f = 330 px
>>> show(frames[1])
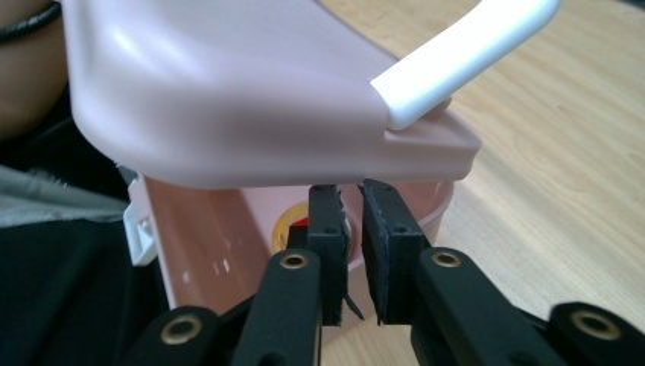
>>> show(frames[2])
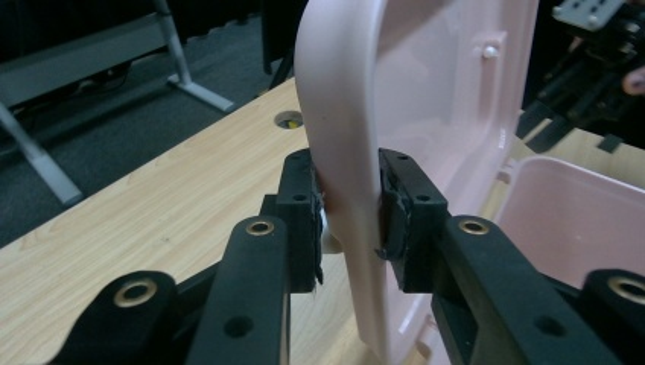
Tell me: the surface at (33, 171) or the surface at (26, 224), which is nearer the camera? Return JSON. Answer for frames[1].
{"result": "surface at (26, 224)"}

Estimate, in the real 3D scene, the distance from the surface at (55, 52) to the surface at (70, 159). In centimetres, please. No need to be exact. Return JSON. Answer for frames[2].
{"result_cm": 44}

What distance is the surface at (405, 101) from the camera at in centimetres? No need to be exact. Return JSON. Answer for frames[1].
{"result_cm": 10}

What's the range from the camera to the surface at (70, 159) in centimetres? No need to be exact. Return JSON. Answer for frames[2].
{"result_cm": 145}

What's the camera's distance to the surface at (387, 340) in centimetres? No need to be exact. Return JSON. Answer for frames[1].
{"result_cm": 25}

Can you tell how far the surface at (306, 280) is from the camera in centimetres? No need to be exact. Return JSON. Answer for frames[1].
{"result_cm": 7}

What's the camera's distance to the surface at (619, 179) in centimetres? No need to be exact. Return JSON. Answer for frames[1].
{"result_cm": 28}

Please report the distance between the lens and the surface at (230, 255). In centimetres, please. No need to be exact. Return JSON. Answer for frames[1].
{"result_cm": 30}

